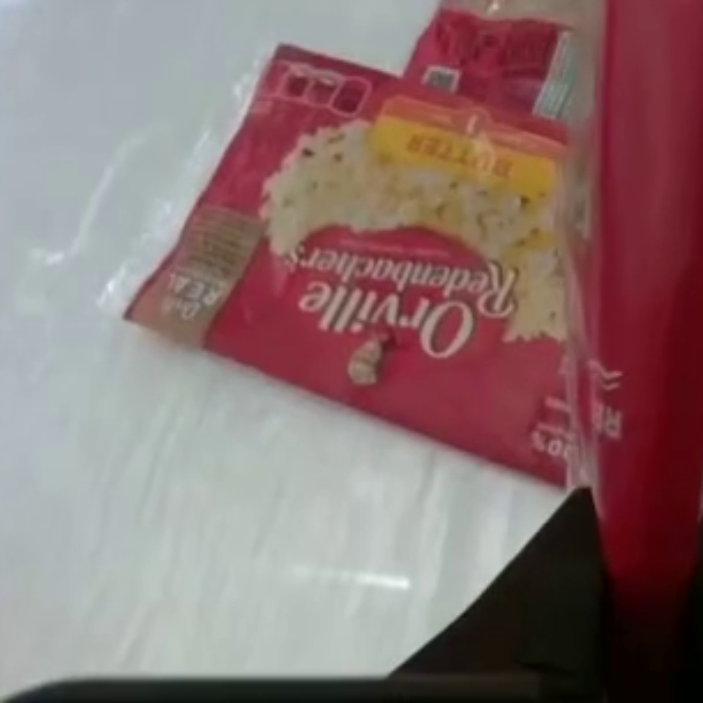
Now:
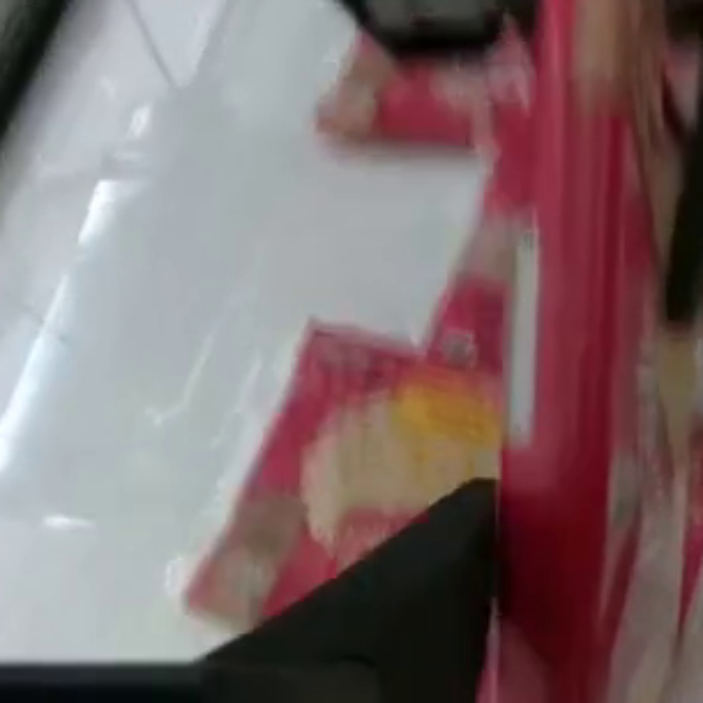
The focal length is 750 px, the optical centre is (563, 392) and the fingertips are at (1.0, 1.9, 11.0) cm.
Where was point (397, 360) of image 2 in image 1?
[373, 86]
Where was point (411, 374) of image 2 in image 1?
[388, 103]
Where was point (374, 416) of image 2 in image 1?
[346, 142]
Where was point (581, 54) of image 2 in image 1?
out of view
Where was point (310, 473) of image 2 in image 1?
[271, 197]
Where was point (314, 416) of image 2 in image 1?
[278, 140]
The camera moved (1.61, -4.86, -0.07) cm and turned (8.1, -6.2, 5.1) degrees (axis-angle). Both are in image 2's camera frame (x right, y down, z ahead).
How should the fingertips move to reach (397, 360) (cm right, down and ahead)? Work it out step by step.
Same point in image 1: (373, 86)
Lens distortion: small
Without the rotation = (373, 86) rotated by (-8.1, 6.2, -5.1) degrees = (444, 222)
Disparity in y = 222 − 360 = -138 px
Pixels from centre = 222 − 392 = -170 px
Depth = (focal length × move down − pixels from centre × move ahead) / disparity = (750 × (-4.86) − (-170) × (-0.07)) / (-138) = (-3645 − 11.9) / (-138) = -3656.9 / (-138) = 26.5 cm
Right of the camera = (x − centre x) × depth / focal length = (397 − 563) × 26.5 / 750 = -5.9 cm
Down from the camera = (y − centre y) × depth / focal length = (360 − 392) × 26.5 / 750 = -1.1 cm
From the fingertips = (right, down, depth) − fingertips = (-5.9, -1.1, 26.5) − (1.0, 1.9, 11.0) = (-6.9, -3.0, 15.5) cm
Would the fingertips close on that exact spot? no
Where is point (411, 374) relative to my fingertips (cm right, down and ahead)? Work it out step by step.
Same point in image 1: (388, 103)
Lens distortion: small
Without the rotation = (388, 103) rotated by (-8.1, 6.2, -5.1) degrees = (458, 236)
Disparity in y = 236 − 374 = -138 px
Pixels from centre = 236 − 392 = -156 px
Depth = (focal length × move down − pixels from centre × move ahead) / disparity = (750 × (-4.86) − (-156) × (-0.07)) / (-138) = (-3645 − 10.92) / (-138) = -3655.92 / (-138) = 26.5 cm
Right of the camera = (x − centre x) × depth / focal length = (411 − 563) × 26.5 / 750 = -5.4 cm
Down from the camera = (y − centre y) × depth / focal length = (374 − 392) × 26.5 / 750 = -0.6 cm
From the fingertips = (right, down, depth) − fingertips = (-5.4, -0.6, 26.5) − (1.0, 1.9, 11.0) = (-6.4, -2.5, 15.5) cm
Would the fingertips close on that exact spot? no
